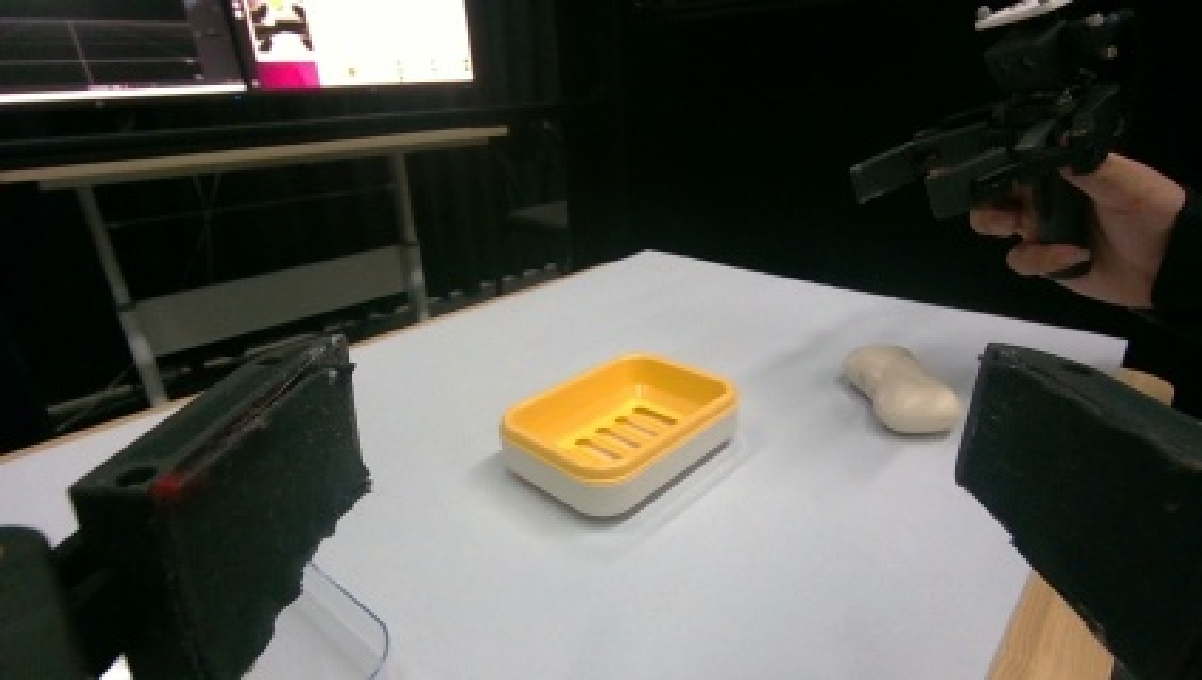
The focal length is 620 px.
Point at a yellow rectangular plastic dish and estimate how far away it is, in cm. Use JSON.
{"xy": [619, 429], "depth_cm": 38.7}
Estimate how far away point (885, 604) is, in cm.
26.3
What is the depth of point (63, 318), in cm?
175.4
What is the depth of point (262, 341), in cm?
223.1
